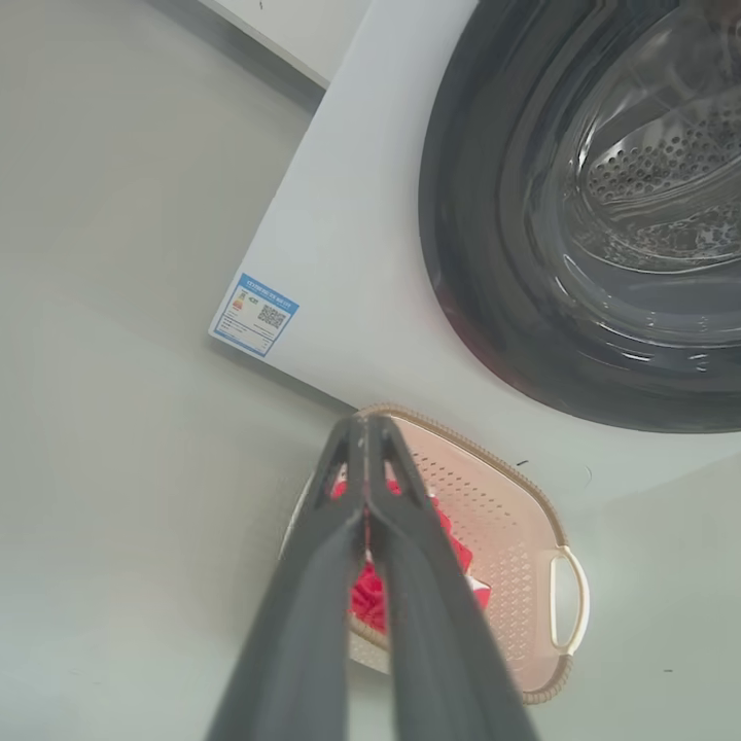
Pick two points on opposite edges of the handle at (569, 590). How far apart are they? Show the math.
Physical span ≈ 11.3 cm
Opposite edges: (569, 549), (569, 655)
Span in pixels = 655 - 549 = 106 px
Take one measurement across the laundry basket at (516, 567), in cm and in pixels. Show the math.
Physical span ≈ 28.0 cm
Opposite edges: (433, 421), (572, 664)
Span in pixels = sqrt((572 - 433)^2 + (664 - 421)^2) = 280 px
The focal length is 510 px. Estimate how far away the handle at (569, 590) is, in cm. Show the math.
Distance from the camera = focal length * physical span / span in pixels = 510 * 11.3 / 106 = 54.4 cm
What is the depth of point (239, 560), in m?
0.539
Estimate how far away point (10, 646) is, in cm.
40.3
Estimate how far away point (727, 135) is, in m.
0.380
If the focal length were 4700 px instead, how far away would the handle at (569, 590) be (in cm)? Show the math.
Distance from the camera = focal length * physical span / span in pixels = 4700 * 11.3 / 106 = 501.0 cm
